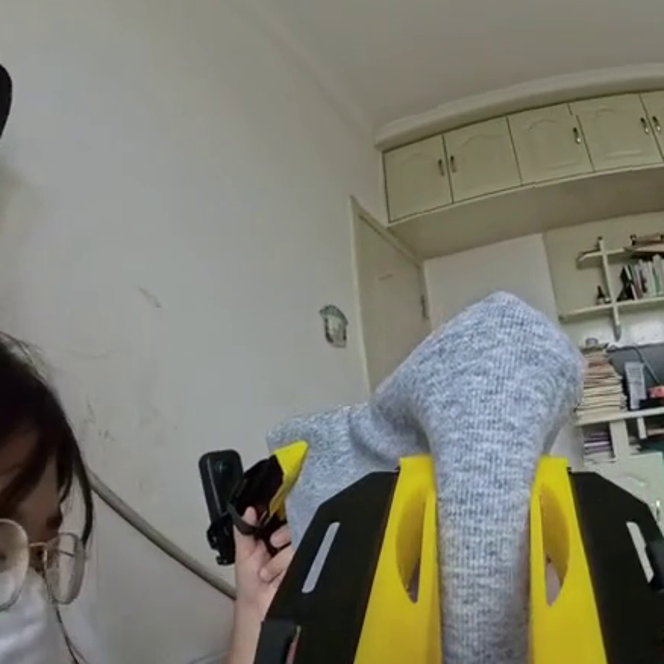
Estimate depth: the spot at pixel (645, 372). Measure in feet.
=> 9.8 feet
Work out how far the spot at pixel (623, 316) is from the camera's viewpoint. Measure in feet.
=> 11.5 feet
Tell me the distance from the camera to the spot at pixel (526, 143). Measure in feet.
=> 12.5 feet
Depth reading at the spot at pixel (440, 267) in feet?
=> 16.0 feet
Find the depth of the spot at pixel (578, 153). Measure in feet.
=> 11.4 feet
Please tell me the depth of the spot at pixel (563, 302) as seen from the camera. Measure in feet.
=> 12.9 feet
From this vantage point, how far off is the spot at pixel (413, 138) in feet?
=> 14.8 feet
Please compute the straight-line distance between the spot at pixel (413, 138) and the spot at pixel (578, 153). Measure in feet.
=> 5.7 feet
